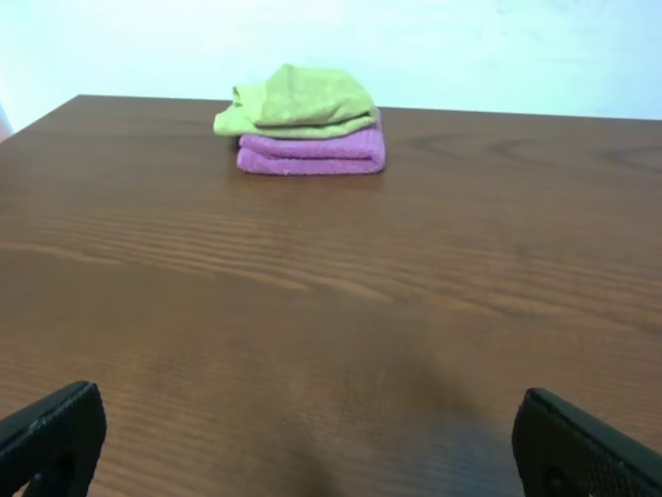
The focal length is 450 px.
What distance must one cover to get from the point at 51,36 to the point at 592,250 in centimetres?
79.2

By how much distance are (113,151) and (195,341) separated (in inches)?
13.40

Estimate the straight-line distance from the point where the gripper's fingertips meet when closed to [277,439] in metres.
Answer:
0.173

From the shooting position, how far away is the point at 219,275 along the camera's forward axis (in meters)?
0.356

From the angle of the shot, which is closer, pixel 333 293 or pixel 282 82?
pixel 333 293

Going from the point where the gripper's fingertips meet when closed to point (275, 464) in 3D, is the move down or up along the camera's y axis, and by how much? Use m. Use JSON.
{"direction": "down", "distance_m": 0.083}

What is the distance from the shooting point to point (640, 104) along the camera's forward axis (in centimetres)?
57.3

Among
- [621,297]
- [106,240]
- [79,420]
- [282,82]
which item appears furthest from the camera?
[282,82]

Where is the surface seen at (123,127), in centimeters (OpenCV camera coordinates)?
(-28.1, -16.3, 58.8)

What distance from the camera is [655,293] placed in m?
0.333

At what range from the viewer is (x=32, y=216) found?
0.429m

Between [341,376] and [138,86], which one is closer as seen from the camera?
[341,376]

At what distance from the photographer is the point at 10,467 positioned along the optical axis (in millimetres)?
65

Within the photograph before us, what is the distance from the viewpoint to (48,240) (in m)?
0.398

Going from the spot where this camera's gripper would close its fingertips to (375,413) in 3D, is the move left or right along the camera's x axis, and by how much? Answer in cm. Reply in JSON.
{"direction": "right", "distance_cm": 3.2}

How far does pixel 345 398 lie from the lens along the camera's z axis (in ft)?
0.885

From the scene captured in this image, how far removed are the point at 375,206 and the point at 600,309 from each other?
0.197 meters

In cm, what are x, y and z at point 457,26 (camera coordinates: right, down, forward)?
(15.7, -27.7, 56.8)

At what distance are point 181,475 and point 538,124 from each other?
53.4 centimetres

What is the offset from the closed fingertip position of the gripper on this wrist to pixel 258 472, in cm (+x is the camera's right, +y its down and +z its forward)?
(-3.2, 8.6, 14.1)

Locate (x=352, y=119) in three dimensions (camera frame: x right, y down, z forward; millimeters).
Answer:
(21, -135, 471)

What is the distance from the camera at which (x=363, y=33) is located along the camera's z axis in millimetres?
593

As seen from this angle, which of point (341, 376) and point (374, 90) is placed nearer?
point (341, 376)

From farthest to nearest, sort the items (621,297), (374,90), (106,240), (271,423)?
(374,90) → (106,240) → (621,297) → (271,423)

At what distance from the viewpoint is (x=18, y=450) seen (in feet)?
0.217

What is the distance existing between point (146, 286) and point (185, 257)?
0.136 feet
